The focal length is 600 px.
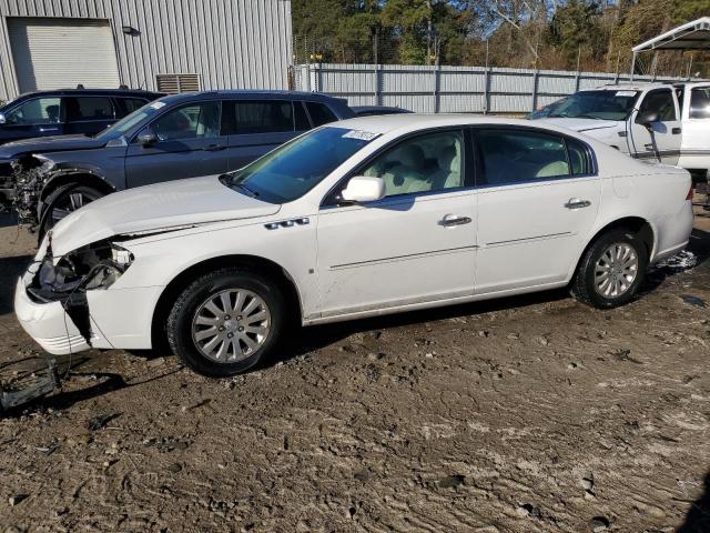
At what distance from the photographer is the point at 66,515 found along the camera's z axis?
2570mm

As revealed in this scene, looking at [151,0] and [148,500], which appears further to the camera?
[151,0]

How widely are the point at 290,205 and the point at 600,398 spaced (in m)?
2.22

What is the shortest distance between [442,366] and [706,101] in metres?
8.37

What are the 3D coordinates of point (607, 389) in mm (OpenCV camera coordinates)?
(1545, 750, 3658)

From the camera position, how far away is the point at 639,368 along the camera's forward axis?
395 centimetres

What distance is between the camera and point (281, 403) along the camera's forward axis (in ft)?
11.5

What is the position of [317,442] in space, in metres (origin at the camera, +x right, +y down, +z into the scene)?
(-0.19, 0.92, 3.12)

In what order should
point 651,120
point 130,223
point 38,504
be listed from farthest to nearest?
point 651,120
point 130,223
point 38,504

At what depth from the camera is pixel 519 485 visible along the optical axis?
2.78 meters

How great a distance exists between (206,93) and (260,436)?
16.9 feet

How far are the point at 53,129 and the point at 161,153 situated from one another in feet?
12.0

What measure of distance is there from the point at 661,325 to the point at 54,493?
425cm

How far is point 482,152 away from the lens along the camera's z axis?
14.2ft

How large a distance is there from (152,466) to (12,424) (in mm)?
949

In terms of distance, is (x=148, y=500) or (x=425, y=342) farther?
(x=425, y=342)

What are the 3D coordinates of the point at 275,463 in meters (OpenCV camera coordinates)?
(-0.39, 0.97, 2.94)

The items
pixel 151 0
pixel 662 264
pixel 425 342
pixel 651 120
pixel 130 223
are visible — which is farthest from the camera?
pixel 151 0

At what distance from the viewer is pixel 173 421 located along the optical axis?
3309 millimetres

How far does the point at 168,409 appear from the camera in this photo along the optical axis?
3432 millimetres

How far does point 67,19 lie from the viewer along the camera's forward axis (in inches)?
711

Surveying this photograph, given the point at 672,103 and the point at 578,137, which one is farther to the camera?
the point at 672,103

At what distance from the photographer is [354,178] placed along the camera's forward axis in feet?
12.4
